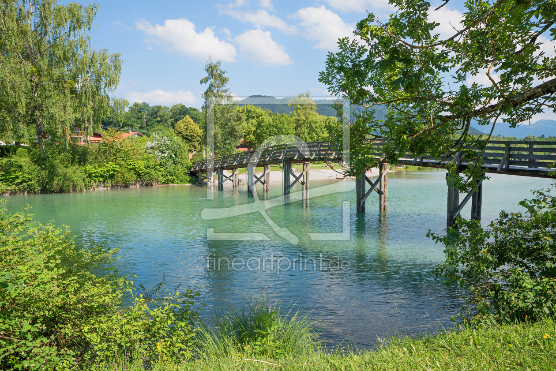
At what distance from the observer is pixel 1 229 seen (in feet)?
14.0

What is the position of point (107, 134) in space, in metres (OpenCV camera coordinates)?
(-16.55, -4.91, 37.97)

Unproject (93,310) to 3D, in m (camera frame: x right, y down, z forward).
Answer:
(-2.27, 1.54, 4.82)

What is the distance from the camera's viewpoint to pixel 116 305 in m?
5.25

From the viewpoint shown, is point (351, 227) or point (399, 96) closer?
point (399, 96)

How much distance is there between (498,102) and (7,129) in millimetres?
29161

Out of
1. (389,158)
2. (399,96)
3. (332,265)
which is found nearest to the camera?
(389,158)

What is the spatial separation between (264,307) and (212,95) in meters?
36.0

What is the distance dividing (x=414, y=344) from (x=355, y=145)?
2.65 meters

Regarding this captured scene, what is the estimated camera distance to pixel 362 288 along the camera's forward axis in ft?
29.9

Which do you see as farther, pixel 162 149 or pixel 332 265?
pixel 162 149

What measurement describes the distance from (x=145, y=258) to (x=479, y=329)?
988 centimetres

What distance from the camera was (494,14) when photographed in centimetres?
468

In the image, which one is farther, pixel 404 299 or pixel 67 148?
pixel 67 148

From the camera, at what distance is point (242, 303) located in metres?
8.04

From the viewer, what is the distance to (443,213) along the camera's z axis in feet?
66.2

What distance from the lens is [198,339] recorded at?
5.51 metres

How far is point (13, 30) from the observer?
24469 millimetres

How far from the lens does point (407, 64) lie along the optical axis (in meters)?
4.33

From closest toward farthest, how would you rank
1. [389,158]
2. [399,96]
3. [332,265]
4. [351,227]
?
1. [389,158]
2. [399,96]
3. [332,265]
4. [351,227]

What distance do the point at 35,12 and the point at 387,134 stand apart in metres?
30.5

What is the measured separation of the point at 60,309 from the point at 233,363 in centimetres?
206

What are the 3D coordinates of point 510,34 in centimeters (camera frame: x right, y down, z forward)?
(311, -202, 525)
